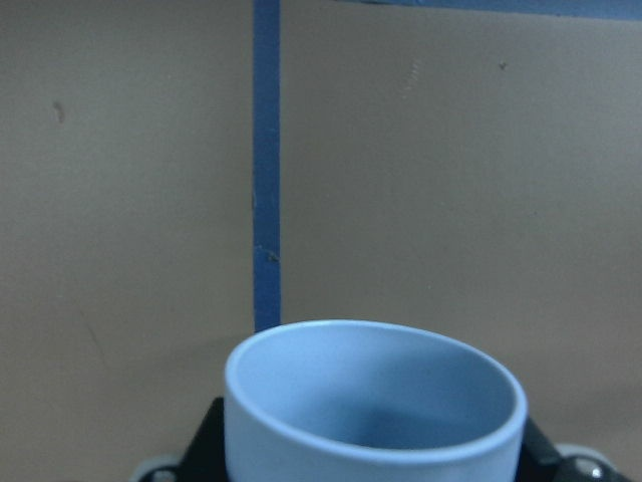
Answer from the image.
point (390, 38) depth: 17.8 centimeters
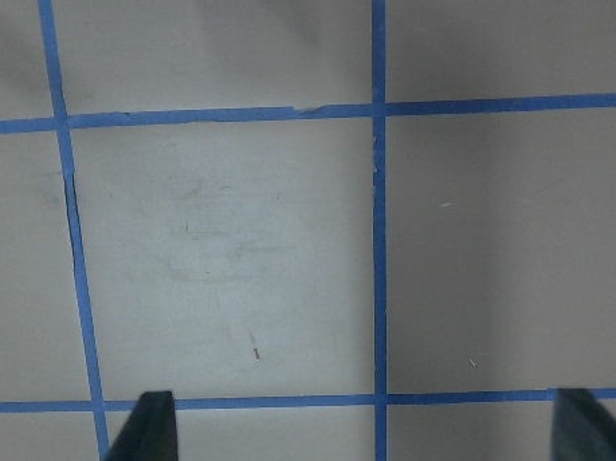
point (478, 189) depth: 47.6 centimeters
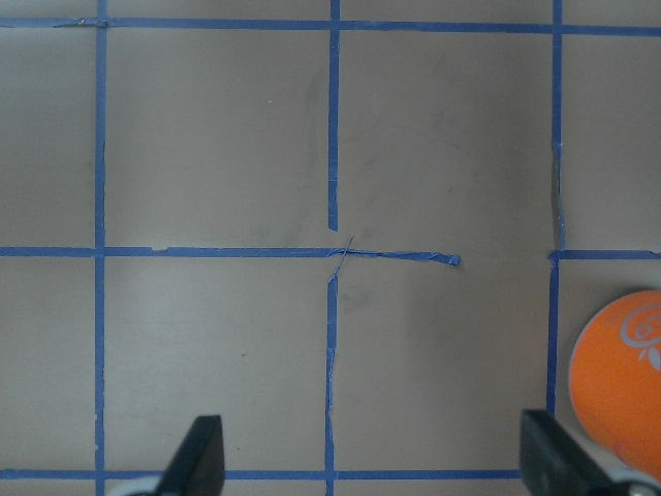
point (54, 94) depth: 49.5 centimeters
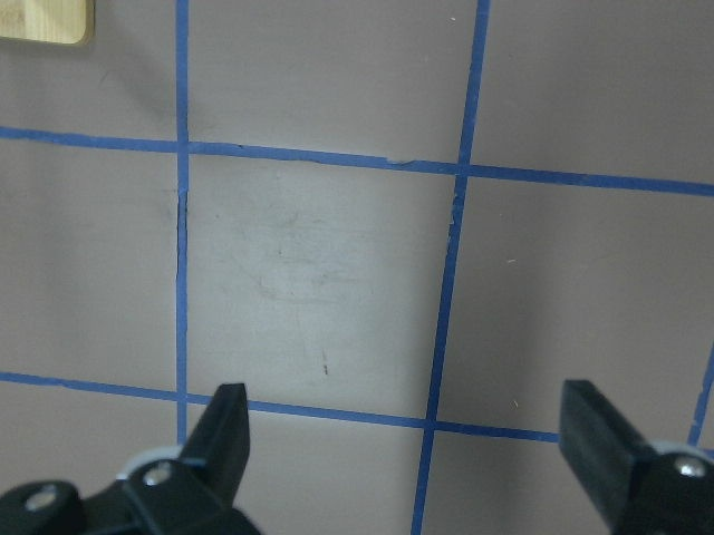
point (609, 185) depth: 42.8 centimeters
